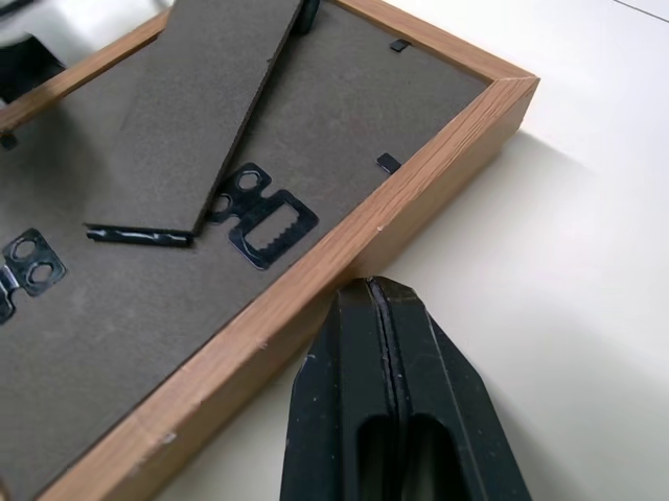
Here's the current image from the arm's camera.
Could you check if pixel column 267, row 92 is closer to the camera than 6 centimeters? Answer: No.
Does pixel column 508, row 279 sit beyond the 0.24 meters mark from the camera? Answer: No.
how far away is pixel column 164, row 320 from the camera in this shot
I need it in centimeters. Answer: 9.2 centimeters.
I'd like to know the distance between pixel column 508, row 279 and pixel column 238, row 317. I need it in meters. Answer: 0.073 meters.
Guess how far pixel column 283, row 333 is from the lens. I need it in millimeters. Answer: 84 millimeters.
